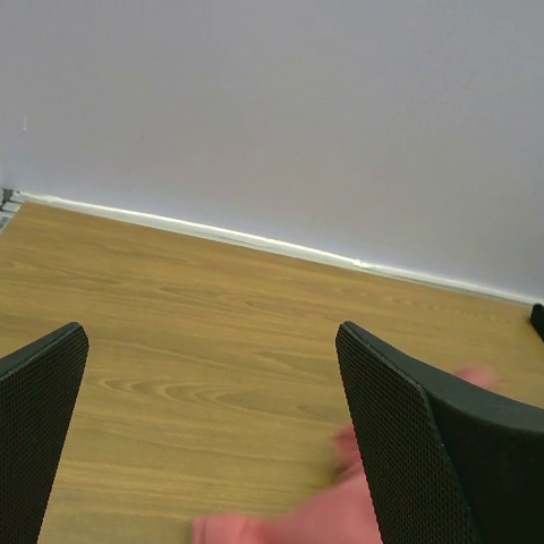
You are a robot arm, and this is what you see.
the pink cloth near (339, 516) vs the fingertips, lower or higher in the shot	lower
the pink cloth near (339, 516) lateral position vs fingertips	0.102 meters to the right
